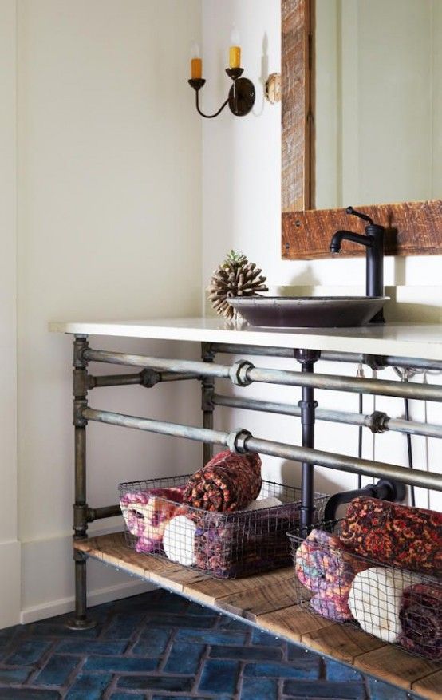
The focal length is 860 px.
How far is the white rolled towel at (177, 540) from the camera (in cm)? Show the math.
Edges: (180, 515), (180, 565)
Actual span ~ 12.2 cm
Span in pixels = 565 - 515 = 50 px
Depth = focal length * actual span / span in pixels = 860 * 12.2 / 50 = 209.8 cm
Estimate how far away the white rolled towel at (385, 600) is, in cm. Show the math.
Edges: (394, 569), (369, 634)
Actual span ~ 13.4 cm
Span in pixels = sqrt((394 - 369)**2 + (634 - 569)**2) = 70 px
Depth = focal length * actual span / span in pixels = 860 * 13.4 / 70 = 164.6 cm
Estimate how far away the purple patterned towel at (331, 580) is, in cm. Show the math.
Edges: (337, 537), (314, 611)
Actual span ~ 15.9 cm
Span in pixels = sqrt((337 - 314)**2 + (611 - 537)**2) = 77 px
Depth = focal length * actual span / span in pixels = 860 * 15.9 / 77 = 177.6 cm
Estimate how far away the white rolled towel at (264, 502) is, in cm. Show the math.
Edges: (245, 509), (282, 504)
Actual span ~ 9.5 cm
Span in pixels = sqrt((282 - 245)**2 + (509 - 504)**2) = 37 px
Depth = focal length * actual span / span in pixels = 860 * 9.5 / 37 = 220.8 cm
